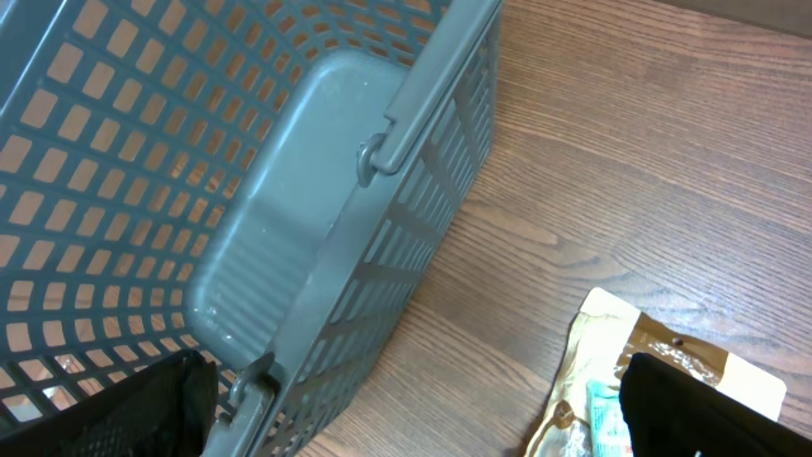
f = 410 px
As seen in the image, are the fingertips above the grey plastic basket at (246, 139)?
Nope.
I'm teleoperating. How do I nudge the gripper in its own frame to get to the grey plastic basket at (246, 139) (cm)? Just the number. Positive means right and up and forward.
[-17.1, -3.4, 36.4]
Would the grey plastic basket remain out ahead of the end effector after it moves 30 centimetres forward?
Yep.
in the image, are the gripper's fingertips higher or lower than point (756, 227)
Lower.
